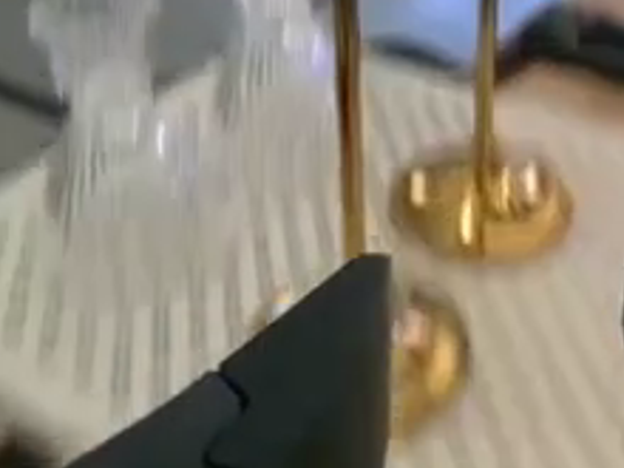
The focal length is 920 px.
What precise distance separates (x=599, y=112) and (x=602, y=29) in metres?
0.119

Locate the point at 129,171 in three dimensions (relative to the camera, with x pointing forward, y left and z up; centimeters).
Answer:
(31.1, 5.9, 2.1)

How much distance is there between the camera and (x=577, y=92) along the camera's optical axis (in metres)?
0.700

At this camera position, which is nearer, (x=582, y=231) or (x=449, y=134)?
(x=582, y=231)

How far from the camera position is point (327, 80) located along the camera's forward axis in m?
0.364

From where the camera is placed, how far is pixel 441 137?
15.39 inches

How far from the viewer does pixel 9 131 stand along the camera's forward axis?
2.421 metres

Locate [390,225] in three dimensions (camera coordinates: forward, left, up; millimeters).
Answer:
(338, -29, 3)

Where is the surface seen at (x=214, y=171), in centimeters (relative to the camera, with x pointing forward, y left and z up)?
(35.3, 3.5, 2.4)

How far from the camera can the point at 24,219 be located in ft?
1.163

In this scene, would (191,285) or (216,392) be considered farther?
(191,285)

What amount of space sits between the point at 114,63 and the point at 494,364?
0.151 meters

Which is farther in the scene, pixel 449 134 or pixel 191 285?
pixel 449 134

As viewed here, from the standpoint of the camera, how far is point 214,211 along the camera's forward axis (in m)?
0.336

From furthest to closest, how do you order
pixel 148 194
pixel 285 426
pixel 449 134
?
pixel 449 134 → pixel 148 194 → pixel 285 426

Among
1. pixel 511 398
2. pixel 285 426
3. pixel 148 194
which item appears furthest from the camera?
pixel 148 194

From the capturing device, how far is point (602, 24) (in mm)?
758

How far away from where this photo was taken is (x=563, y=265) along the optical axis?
32.2 centimetres

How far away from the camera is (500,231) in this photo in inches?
12.69

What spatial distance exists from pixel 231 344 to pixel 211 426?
23.3cm

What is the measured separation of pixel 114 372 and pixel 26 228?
8.4cm

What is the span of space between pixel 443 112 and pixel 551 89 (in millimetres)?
331

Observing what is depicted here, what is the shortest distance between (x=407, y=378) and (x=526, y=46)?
51.8 centimetres
